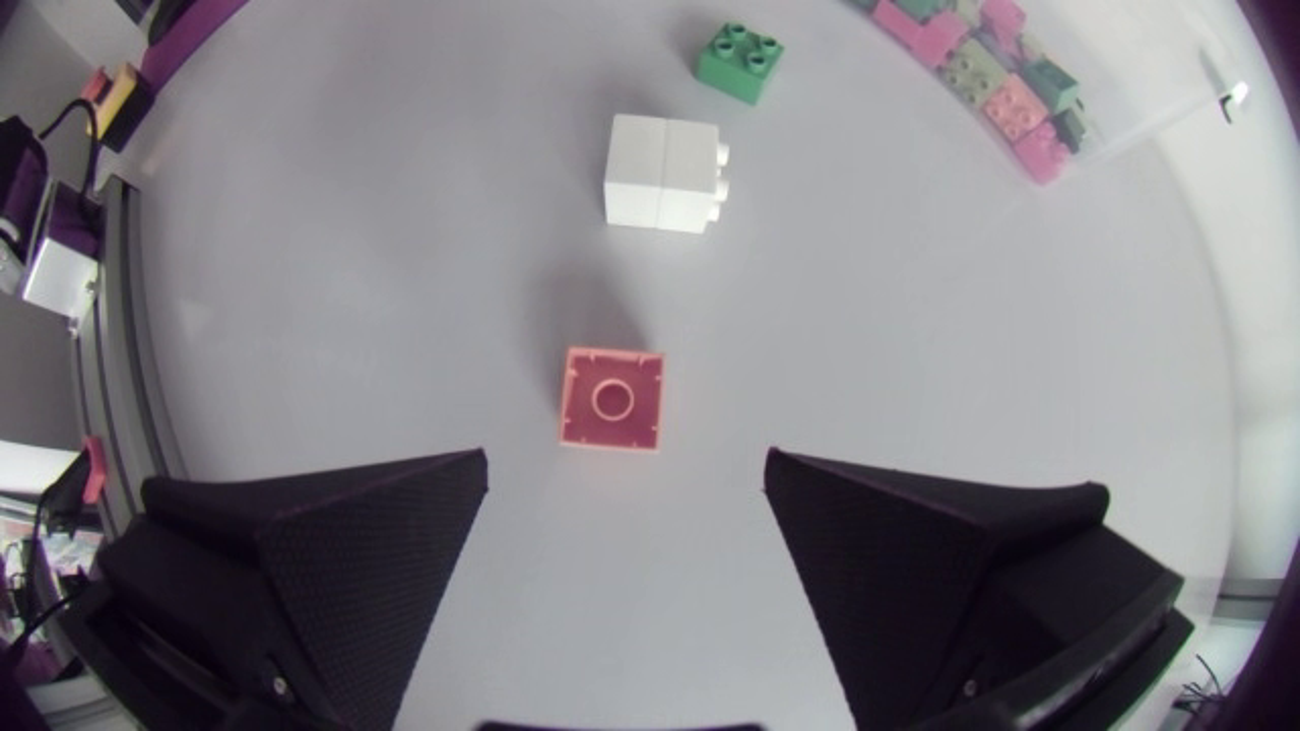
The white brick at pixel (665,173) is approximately 4.0 centimeters in width.
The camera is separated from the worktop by 16.9 centimeters.
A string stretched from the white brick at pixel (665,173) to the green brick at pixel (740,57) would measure 8.5 centimeters.
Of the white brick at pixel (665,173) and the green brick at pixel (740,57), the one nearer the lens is the white brick.
